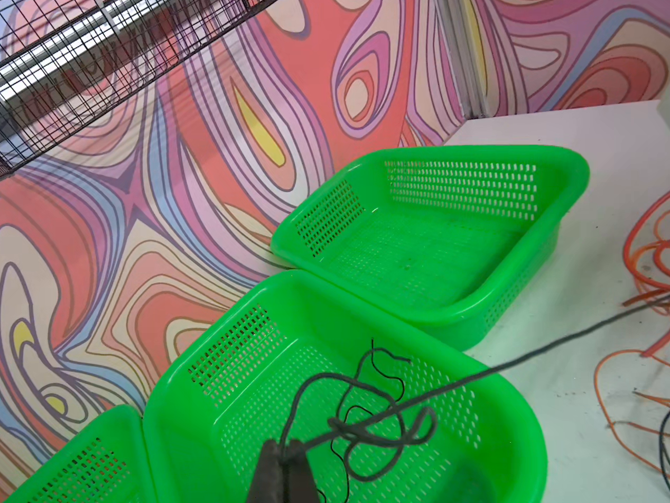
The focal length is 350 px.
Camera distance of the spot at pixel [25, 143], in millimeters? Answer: 380
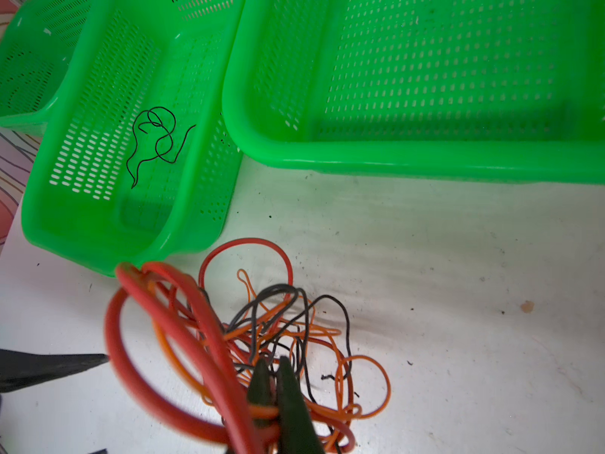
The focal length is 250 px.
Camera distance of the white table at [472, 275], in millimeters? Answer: 199
